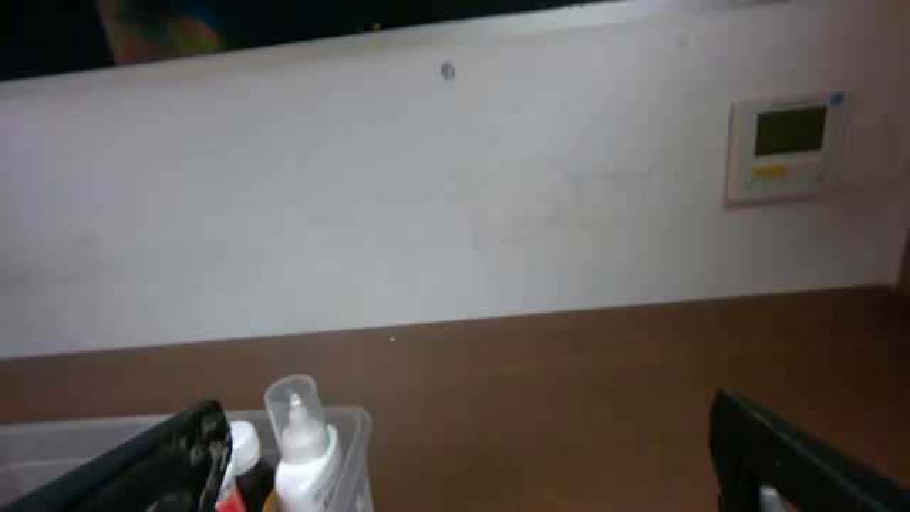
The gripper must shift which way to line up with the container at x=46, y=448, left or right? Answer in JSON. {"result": "left"}
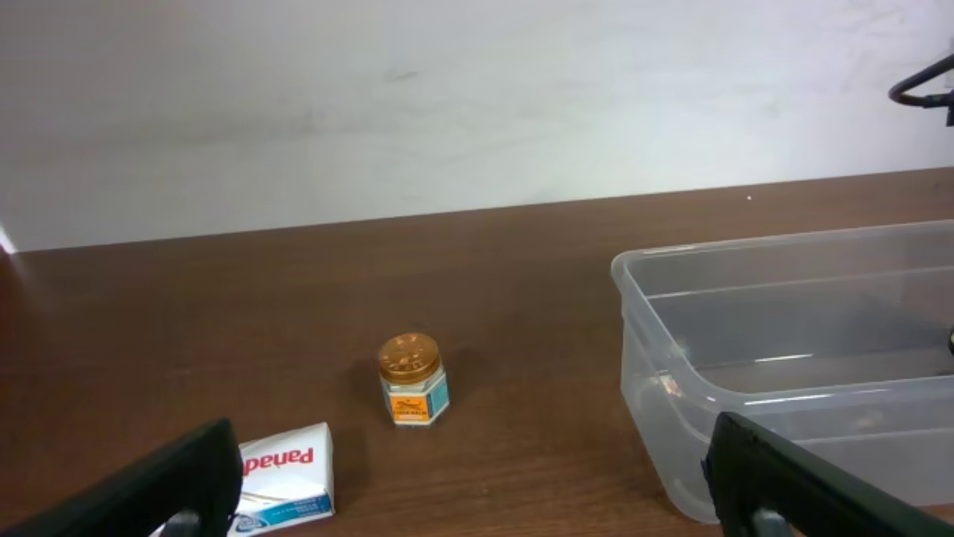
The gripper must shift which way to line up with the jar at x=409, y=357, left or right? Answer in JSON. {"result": "left"}
